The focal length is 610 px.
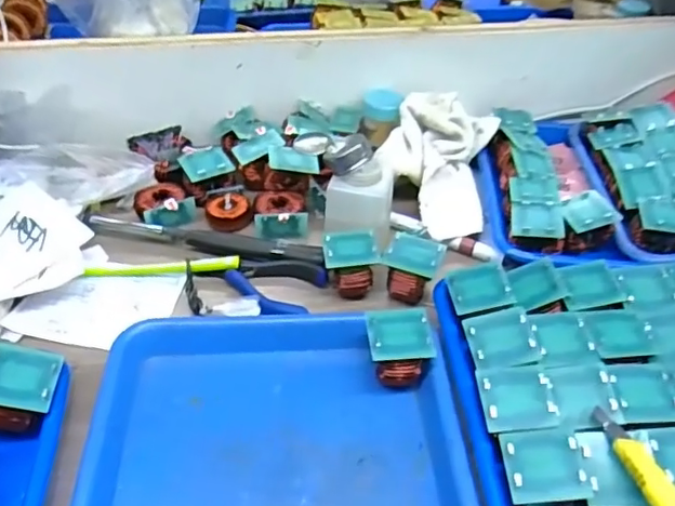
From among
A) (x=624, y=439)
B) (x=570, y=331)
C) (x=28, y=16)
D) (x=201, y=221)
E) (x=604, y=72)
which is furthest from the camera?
(x=28, y=16)

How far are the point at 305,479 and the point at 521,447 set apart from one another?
0.145 m

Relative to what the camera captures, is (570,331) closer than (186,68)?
Yes

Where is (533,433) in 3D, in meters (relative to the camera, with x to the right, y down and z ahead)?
(0.126, 0.116, 0.392)

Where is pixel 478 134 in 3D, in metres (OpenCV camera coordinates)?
(0.157, -0.132, 0.678)

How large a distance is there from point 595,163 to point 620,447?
396mm

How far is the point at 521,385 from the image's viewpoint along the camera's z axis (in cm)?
41.7

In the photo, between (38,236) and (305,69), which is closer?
(38,236)

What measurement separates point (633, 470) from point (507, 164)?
38.3 cm

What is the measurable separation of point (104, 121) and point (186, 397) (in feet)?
1.171

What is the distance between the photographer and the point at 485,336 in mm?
451

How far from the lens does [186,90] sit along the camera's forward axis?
66.7 centimetres

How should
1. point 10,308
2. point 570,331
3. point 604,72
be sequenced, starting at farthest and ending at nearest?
point 604,72 > point 10,308 > point 570,331

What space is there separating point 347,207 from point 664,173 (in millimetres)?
336

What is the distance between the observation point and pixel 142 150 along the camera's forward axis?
25.75 inches

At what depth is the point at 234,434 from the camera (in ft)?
1.435

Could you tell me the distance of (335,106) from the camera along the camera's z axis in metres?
0.705

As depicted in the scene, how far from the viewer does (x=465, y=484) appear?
0.380 meters

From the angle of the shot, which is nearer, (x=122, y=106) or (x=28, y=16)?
(x=122, y=106)

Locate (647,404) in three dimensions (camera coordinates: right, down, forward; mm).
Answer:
(208, 102, 410)

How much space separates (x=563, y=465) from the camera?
0.370m

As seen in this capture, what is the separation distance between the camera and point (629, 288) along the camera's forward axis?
0.488 meters

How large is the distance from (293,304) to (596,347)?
0.243 m
